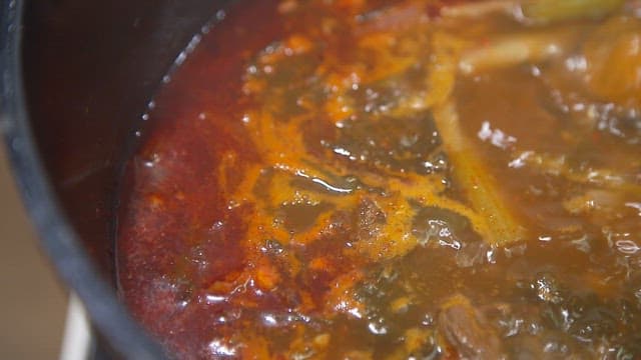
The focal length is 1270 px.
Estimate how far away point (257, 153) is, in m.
0.469
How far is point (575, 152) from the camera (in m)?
0.470
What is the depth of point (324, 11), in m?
0.518
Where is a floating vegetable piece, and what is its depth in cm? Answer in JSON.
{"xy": [477, 181], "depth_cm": 46.0}
